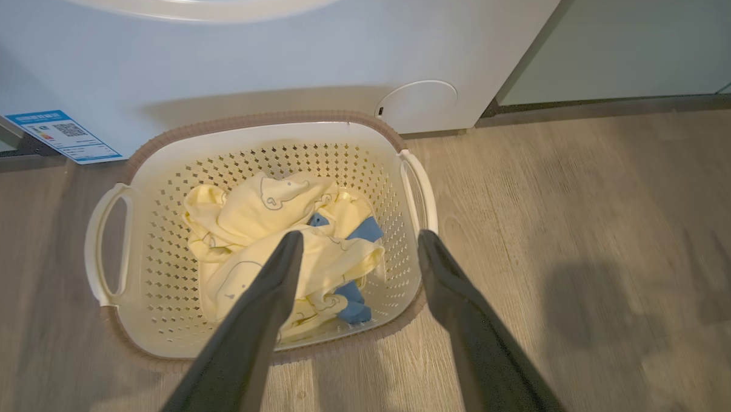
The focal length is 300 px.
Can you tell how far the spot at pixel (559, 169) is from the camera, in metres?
0.499 m
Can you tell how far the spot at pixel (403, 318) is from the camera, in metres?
0.260 m
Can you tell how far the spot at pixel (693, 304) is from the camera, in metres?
0.432 m
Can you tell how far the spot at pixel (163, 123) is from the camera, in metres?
0.358 m
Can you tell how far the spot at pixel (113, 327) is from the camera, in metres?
0.241 m
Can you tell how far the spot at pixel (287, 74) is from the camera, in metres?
0.311 m
